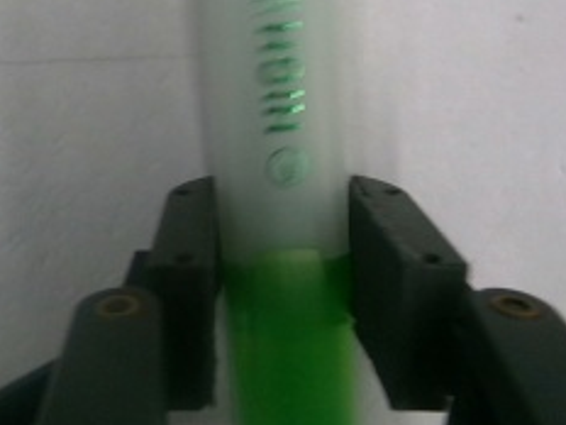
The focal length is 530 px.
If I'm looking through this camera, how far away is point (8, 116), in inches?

3.9 in

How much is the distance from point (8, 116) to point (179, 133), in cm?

3.4 cm

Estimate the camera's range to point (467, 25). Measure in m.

0.105 m

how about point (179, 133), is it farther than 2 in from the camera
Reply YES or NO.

YES

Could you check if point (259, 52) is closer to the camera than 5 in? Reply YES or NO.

YES

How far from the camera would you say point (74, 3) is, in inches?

3.9 in

